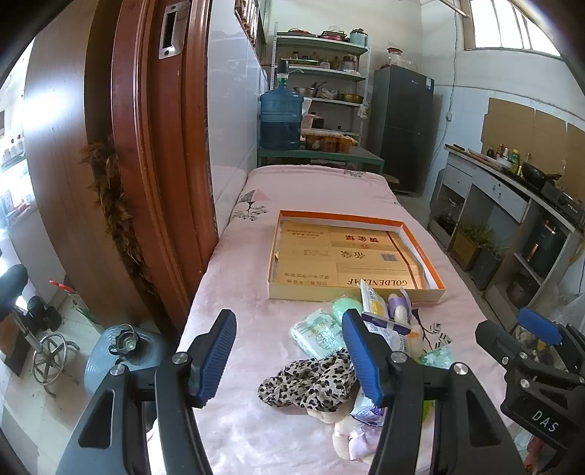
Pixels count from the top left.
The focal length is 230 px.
| the spot at pixel (161, 238) or the spot at pixel (360, 399) farther away | spot at pixel (161, 238) |
| more remote of the spot at pixel (360, 402) and the spot at pixel (200, 83) | spot at pixel (200, 83) |
| depth at the spot at pixel (424, 140) (centimeters) | 197.2 |
| range to the spot at pixel (230, 366) (centimeters) | 23.7 |
| estimated depth of the spot at pixel (192, 326) (centimeters) | 28.2 |
| the spot at pixel (192, 326) distance from the spot at pixel (424, 140) (centimeters) | 275.2 |
